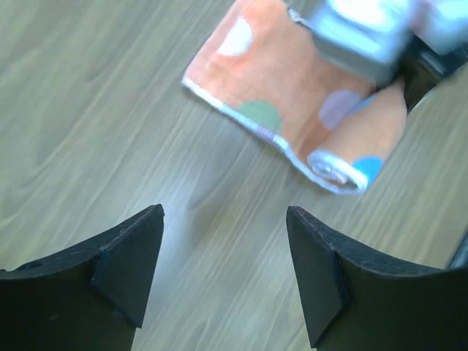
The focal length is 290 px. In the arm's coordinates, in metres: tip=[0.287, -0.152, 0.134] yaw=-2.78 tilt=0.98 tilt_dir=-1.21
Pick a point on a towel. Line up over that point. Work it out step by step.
Towel: at (259, 69)
Spot straight below the gripper: (229, 208)
Error right in the image ≈ 0.028 m
Error up in the image ≈ 0.131 m
Image right, in the arm's axes = (cos(yaw), sin(yaw)) = (cos(-2.78), sin(-2.78)) = (-0.935, -0.354)
Image up, in the arm's axes = (-sin(yaw), cos(yaw)) = (0.354, -0.935)
Move = error right × image right + error up × image up = 0.028 × (-0.935, -0.354) + 0.131 × (0.354, -0.935) = (0.020, -0.132) m
New position = tip + move = (0.287, -0.152) + (0.020, -0.132) = (0.307, -0.284) m
Length of the move = √(0.020² + (-0.132)²) = 0.134 m
Lined up before moving (within 0.02 m)? 0.134 ≥ 0.02, so no
